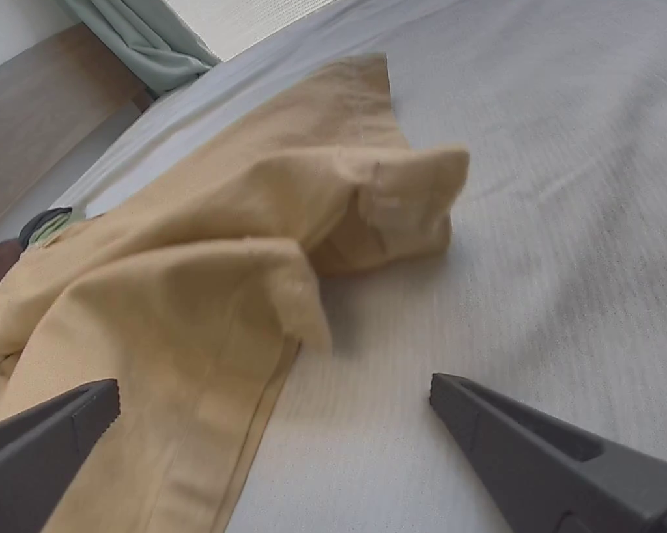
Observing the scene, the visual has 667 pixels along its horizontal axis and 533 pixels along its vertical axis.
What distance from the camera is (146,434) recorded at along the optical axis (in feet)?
0.32

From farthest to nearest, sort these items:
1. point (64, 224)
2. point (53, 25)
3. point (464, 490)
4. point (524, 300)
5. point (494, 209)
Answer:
point (53, 25) > point (64, 224) > point (494, 209) > point (524, 300) > point (464, 490)

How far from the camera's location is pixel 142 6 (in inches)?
32.60

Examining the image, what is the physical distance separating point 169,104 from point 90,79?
1.284 feet

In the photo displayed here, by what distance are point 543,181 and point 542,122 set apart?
1.51 inches

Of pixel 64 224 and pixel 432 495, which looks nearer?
pixel 432 495

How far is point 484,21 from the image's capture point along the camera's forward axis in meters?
0.23

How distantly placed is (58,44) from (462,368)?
144.8 centimetres

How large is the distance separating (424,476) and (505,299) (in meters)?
0.05

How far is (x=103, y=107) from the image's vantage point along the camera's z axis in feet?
3.14

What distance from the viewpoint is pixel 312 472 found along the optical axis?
9.2 cm

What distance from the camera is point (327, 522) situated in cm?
8.1

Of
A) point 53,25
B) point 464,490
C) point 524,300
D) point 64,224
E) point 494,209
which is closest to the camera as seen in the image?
point 464,490

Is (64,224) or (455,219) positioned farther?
(64,224)

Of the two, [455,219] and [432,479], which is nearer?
[432,479]

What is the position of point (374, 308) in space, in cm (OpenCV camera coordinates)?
(1.4, 1.5, 11.9)

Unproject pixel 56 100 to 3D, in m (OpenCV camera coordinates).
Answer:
(-0.912, -0.536, 0.799)

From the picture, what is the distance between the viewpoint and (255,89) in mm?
417

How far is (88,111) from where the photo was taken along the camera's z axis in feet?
2.96

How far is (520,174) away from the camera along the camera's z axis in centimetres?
11.9

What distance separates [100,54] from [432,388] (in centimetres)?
148.4

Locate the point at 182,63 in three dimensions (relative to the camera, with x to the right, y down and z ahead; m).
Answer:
(-0.521, -0.714, 0.977)
